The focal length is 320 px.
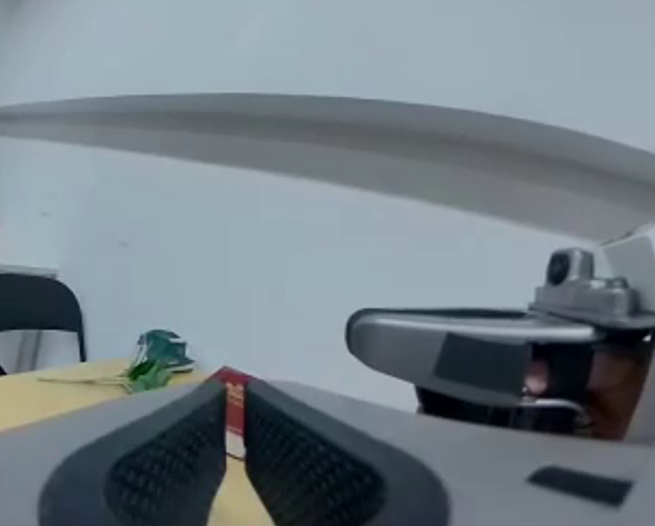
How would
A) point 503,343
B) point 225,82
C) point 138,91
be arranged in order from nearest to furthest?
point 503,343, point 225,82, point 138,91

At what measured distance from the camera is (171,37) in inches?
32.99

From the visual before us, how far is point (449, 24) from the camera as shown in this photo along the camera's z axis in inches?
25.28

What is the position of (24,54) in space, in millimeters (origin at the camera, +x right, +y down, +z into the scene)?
(-1769, -1258, 1154)

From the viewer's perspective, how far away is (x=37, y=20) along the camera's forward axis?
1172mm

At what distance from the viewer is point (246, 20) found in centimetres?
77.0

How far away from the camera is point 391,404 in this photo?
0.784 metres

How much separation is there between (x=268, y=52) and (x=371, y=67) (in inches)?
11.27

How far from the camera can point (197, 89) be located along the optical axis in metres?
0.787

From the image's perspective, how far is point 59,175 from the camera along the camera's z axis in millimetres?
1129

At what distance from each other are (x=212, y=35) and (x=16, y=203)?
145.3 centimetres

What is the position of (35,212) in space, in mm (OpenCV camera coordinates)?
(-1400, -215, 1153)

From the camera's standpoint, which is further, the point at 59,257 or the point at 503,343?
the point at 59,257

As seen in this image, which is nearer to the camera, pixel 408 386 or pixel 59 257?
pixel 408 386

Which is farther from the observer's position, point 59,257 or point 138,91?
point 59,257

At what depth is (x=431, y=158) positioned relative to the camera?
0.800 meters

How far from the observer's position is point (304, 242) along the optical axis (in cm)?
85.3

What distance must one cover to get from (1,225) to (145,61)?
1.377 metres

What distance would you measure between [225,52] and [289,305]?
736mm

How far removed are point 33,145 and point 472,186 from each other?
79.80 inches

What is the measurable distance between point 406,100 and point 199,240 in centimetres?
68.1

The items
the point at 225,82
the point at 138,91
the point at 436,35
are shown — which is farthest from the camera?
the point at 138,91

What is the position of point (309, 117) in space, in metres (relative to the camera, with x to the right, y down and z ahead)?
(-0.037, -0.393, 0.835)
